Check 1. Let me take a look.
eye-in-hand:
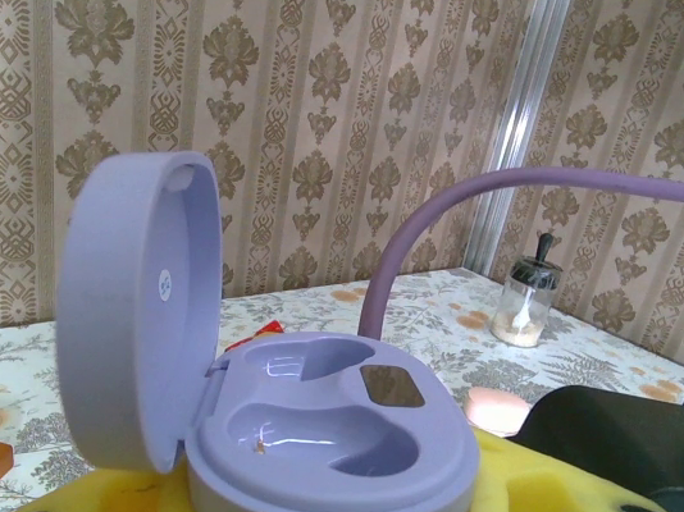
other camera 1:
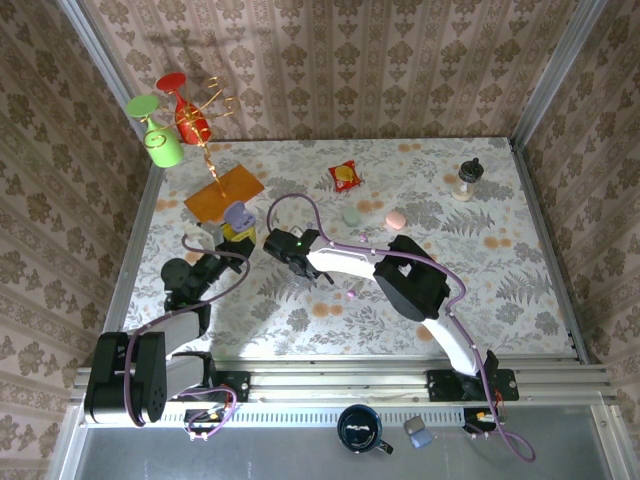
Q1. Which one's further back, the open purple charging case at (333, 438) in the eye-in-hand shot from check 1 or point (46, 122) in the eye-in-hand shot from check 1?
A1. point (46, 122) in the eye-in-hand shot from check 1

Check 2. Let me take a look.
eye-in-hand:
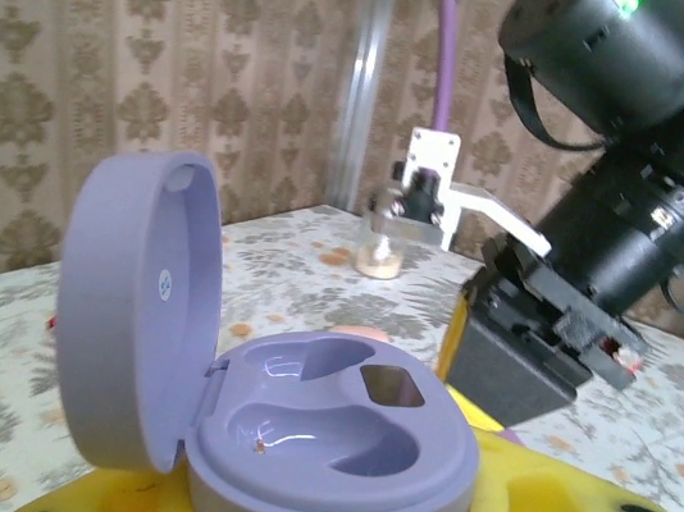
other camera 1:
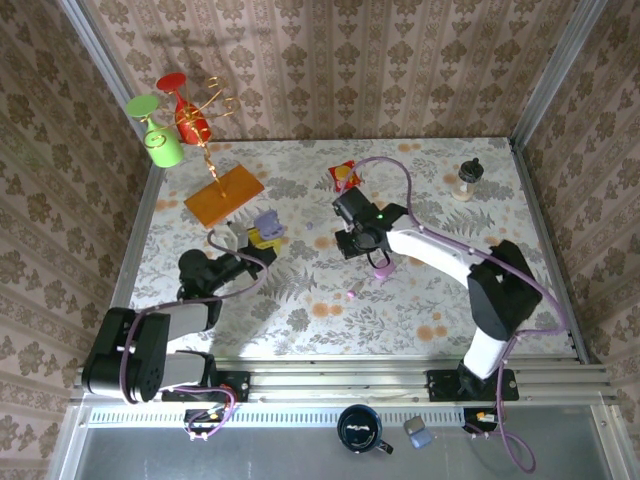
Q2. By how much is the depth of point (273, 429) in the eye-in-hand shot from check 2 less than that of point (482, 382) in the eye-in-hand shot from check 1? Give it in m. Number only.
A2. 0.487

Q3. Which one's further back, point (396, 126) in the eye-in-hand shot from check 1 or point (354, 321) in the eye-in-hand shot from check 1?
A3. point (396, 126) in the eye-in-hand shot from check 1

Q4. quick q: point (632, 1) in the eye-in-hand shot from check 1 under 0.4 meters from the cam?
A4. no

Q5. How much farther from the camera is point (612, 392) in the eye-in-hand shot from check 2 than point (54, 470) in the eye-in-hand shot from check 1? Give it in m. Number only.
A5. 0.176

